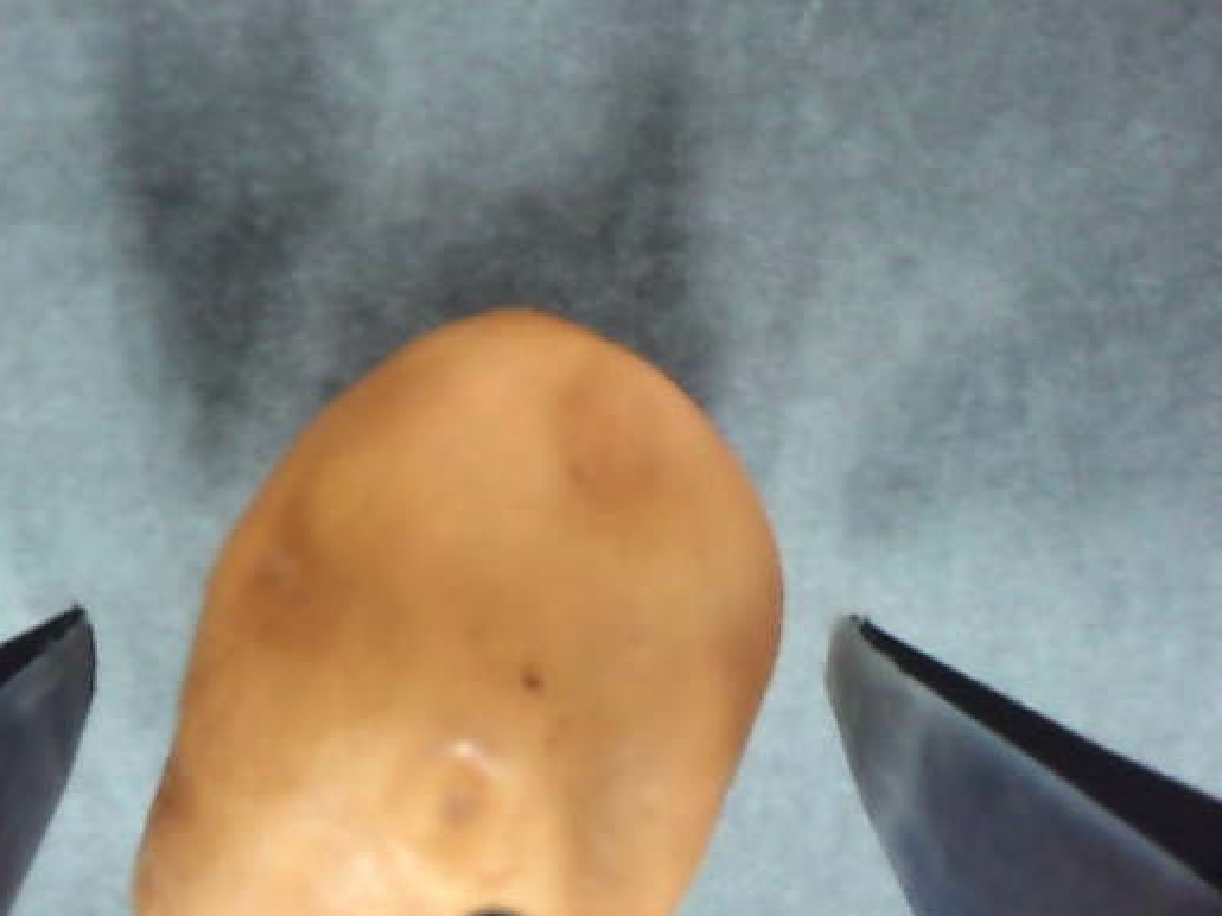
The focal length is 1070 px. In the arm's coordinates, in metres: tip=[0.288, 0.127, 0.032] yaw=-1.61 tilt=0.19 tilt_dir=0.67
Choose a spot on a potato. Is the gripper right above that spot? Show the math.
Potato: pixel (475, 651)
Where the gripper would land: (480, 637)
Gap right in the picture ≈ 0.003 m
Gap up in the picture ≈ 0.011 m
Picture right, in the arm's axes = (cos(yaw), sin(yaw)) = (cos(-1.61), sin(-1.61)) = (-0.039, -0.999)
Picture up, in the arm's axes = (-sin(yaw), cos(yaw)) = (0.999, -0.039)
Move = gap right · picture right + gap up · picture up = 0.003 · (-0.039, -0.999) + 0.011 · (0.999, -0.039) = (0.011, -0.003) m
Goal = tip + move = (0.288, 0.127) + (0.011, -0.003) = (0.299, 0.124) m
Length of the move = √(0.011² + (-0.003)²) = 0.011 m
Lined up (within 0.02 m)? 0.011 < 0.02, so yes
